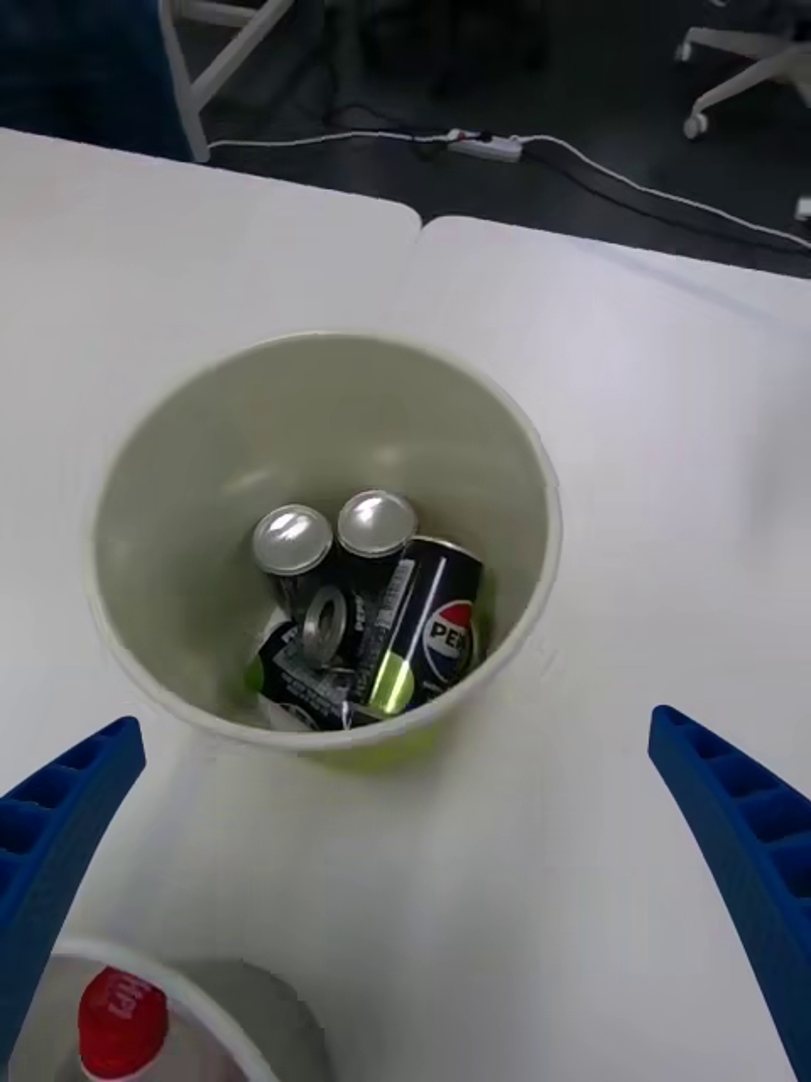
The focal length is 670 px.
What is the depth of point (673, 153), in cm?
202.9
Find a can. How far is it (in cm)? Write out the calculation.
Location: (421, 636)
Edges: (377, 615), (469, 654)
Size in pixels = sqrt((469 - 377)^2 + (654 - 615)^2) = 100 px
Actual size ≈ 5.4 cm
Depth = focal length * actual size / size in pixels = 670 * 5.4 / 100 = 36.2 cm
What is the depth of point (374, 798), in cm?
44.7
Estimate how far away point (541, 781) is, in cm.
44.8
